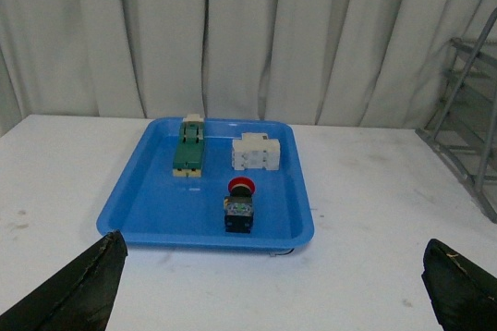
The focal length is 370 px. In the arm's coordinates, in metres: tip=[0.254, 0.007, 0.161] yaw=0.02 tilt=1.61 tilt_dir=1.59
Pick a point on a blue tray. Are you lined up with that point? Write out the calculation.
Blue tray: pixel (158, 208)
Going straight down, the gripper lands: below the image
Error right in the image ≈ -0.106 m
Error up in the image ≈ 0.343 m
Image right, in the arm's axes = (cos(yaw), sin(yaw)) = (cos(0.02), sin(0.02)) = (1.000, 0.020)
Image up, in the arm's axes = (-sin(yaw), cos(yaw)) = (-0.020, 1.000)
Move = error right × image right + error up × image up = -0.106 × (1.000, 0.020) + 0.343 × (-0.020, 1.000) = (-0.113, 0.341) m
New position = tip + move = (0.254, 0.007) + (-0.113, 0.341) = (0.141, 0.348) m
Distance to move = √((-0.113)² + 0.341²) = 0.359 m
Lined up (within 0.02 m)? 0.359 ≥ 0.02, so no
